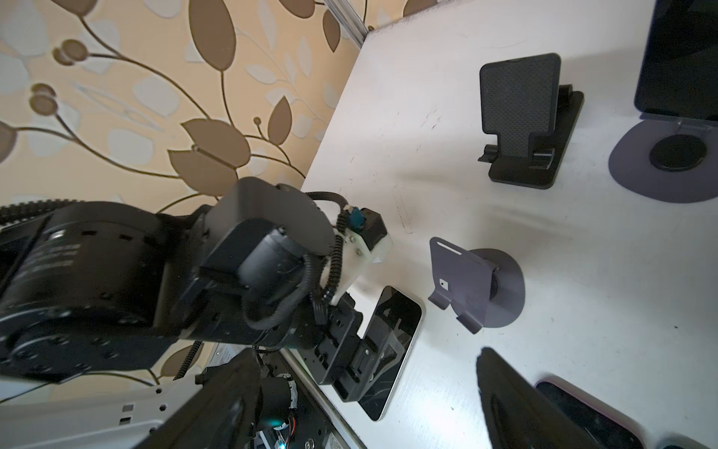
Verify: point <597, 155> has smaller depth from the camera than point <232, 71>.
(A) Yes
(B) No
A
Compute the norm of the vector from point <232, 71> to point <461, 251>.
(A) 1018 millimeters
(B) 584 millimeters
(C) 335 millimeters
B
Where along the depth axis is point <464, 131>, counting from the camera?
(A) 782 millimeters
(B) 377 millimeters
B
